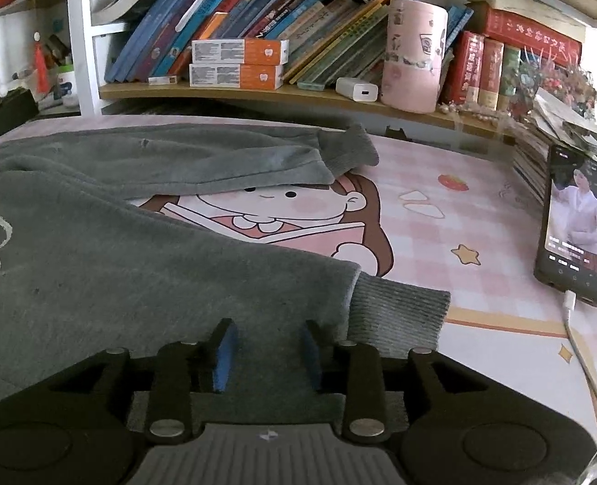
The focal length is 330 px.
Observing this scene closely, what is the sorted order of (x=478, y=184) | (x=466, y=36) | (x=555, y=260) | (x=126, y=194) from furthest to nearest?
(x=466, y=36) > (x=478, y=184) > (x=126, y=194) > (x=555, y=260)

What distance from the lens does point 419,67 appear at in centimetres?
38.8

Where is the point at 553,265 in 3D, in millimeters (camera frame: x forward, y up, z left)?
(206, -16, -196)

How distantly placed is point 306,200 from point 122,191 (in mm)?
158

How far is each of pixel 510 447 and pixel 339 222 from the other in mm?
221

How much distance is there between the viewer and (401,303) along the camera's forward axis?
14.3cm

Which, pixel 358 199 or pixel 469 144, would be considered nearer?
pixel 358 199

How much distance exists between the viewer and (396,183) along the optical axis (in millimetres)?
326

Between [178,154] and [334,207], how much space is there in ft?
0.54

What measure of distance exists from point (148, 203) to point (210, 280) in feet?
0.45

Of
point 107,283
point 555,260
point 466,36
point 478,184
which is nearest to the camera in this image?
point 107,283

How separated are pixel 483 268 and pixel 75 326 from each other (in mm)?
264

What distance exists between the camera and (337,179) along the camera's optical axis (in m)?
0.32

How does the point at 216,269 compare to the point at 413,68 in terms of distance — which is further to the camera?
the point at 413,68

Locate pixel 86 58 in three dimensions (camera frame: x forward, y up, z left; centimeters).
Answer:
(43.9, 32.3, 35.6)

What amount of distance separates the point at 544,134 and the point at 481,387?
364mm

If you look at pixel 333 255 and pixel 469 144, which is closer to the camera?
pixel 333 255

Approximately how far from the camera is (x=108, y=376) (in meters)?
0.07

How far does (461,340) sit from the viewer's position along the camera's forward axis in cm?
17.3

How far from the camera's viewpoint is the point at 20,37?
0.55 m

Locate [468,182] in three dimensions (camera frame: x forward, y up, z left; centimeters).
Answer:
(35.2, 6.8, -19.7)

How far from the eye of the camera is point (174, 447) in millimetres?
47

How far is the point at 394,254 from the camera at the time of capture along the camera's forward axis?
0.23m
